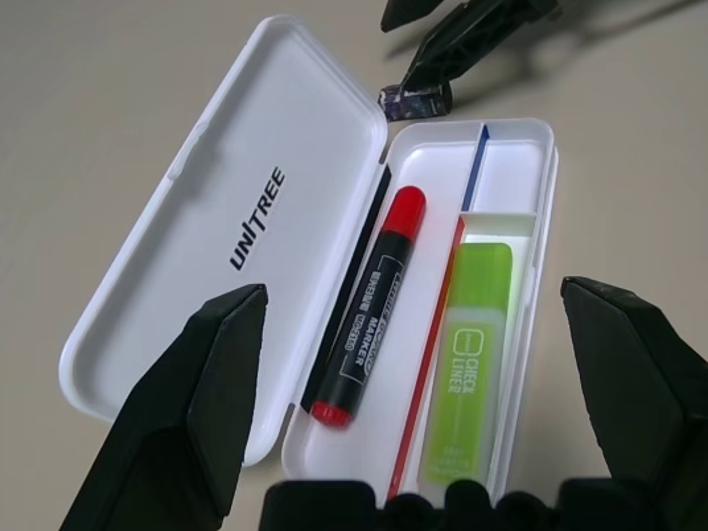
### Estimate how far the surface at x=254, y=264 lies from the surface at x=124, y=153 in the physical scene. In centimeters, please. Digits only.
22.7

### Please tell me the depth of the red cap at pixel x=404, y=212 as seen from the camera. In centimeters, please. Digits only.
25.8

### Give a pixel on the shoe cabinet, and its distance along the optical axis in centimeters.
Not in view.

### How far from the camera would you say the lime-green highlighter at pixel x=469, y=358 is, in centimeters? Digits only.
20.5

